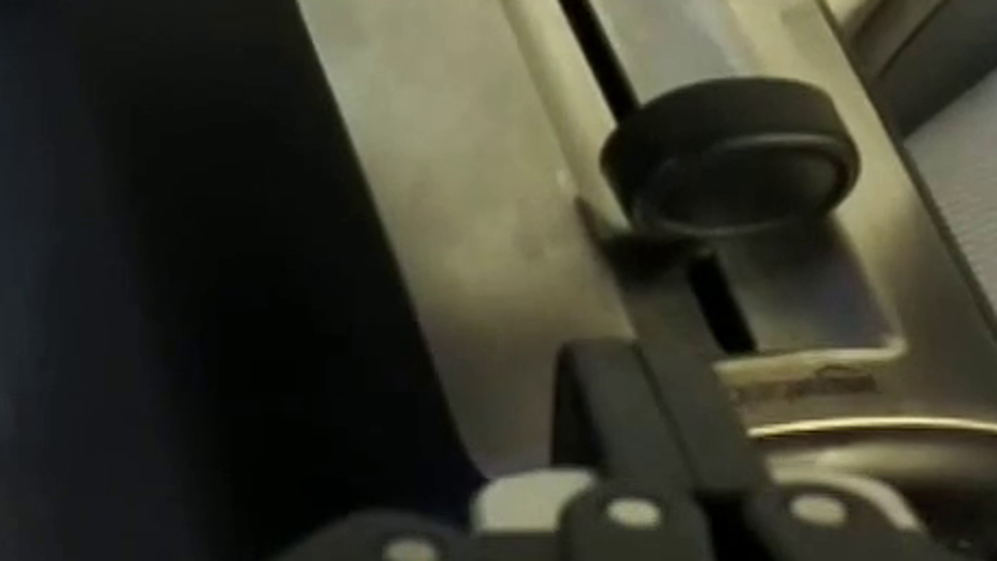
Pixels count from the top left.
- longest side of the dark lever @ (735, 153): 32 millimetres.
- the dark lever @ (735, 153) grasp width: 22 millimetres.
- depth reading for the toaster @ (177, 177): 240 millimetres.
